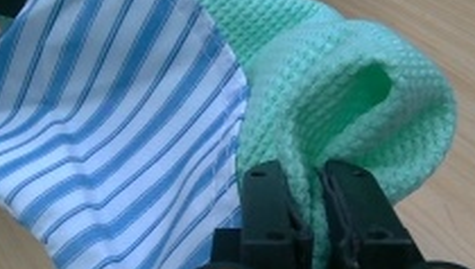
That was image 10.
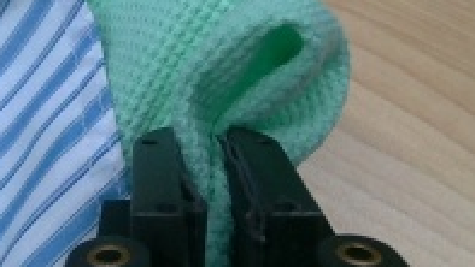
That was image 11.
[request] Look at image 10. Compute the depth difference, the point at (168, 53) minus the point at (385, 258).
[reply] 6 centimeters
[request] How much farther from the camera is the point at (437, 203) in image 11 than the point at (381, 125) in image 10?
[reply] 6 centimeters
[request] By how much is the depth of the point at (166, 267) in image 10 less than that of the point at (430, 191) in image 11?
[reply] 6 centimeters
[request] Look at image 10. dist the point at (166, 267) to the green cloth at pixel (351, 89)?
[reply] 5 centimeters
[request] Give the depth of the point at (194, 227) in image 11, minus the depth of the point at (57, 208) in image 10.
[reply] -3 centimeters
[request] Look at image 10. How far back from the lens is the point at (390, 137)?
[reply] 10 centimeters
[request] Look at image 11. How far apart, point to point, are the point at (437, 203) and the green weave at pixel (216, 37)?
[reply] 10 centimeters
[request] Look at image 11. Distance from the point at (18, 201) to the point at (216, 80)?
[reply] 4 centimeters
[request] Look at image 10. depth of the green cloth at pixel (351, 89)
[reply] 9 centimeters
